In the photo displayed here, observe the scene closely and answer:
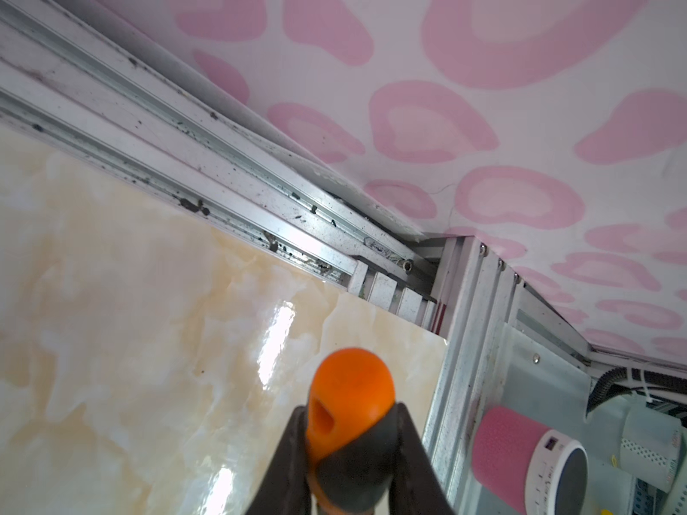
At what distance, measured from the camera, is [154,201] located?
0.118 meters

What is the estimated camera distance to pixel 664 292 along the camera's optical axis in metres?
0.204

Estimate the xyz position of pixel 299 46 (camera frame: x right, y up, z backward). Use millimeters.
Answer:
(-19, 86, -126)

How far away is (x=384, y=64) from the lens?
0.391 ft

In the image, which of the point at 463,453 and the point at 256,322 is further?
the point at 463,453

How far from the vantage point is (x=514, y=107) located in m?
0.117

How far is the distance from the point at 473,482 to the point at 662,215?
22.0cm

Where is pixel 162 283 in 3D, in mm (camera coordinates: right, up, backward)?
(-75, -10, -120)

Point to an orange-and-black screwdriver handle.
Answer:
(348,392)

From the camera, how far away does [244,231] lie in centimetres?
16.0

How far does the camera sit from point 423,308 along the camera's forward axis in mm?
229

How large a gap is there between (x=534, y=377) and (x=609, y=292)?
101 millimetres

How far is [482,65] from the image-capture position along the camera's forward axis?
0.106 meters

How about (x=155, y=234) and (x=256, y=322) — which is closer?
(x=155, y=234)

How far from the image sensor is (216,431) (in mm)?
132

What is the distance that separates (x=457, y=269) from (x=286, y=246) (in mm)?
140

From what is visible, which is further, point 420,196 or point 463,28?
point 420,196

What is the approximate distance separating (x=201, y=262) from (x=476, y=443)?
0.789ft
